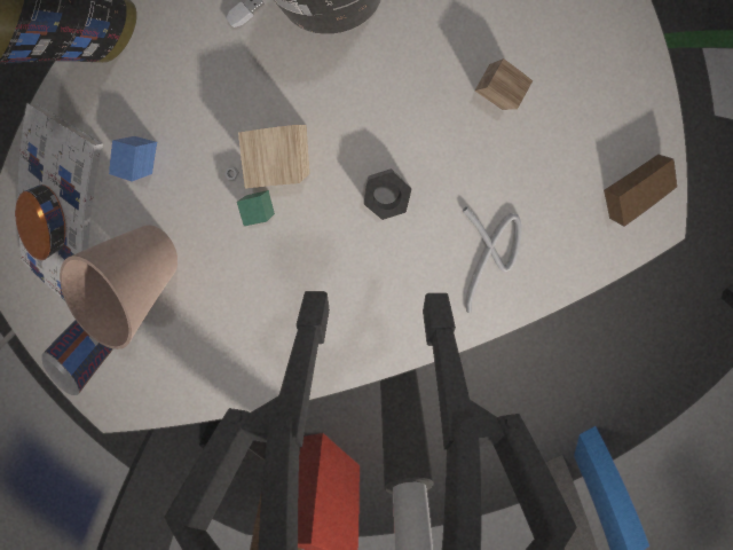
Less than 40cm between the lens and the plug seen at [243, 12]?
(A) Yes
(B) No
(A)

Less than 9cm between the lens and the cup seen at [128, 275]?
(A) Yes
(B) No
(B)

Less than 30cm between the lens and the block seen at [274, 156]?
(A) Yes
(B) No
(A)

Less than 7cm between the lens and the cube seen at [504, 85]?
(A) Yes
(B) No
(B)

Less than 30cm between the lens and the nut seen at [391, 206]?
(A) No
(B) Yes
(B)

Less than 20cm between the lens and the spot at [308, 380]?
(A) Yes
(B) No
(A)

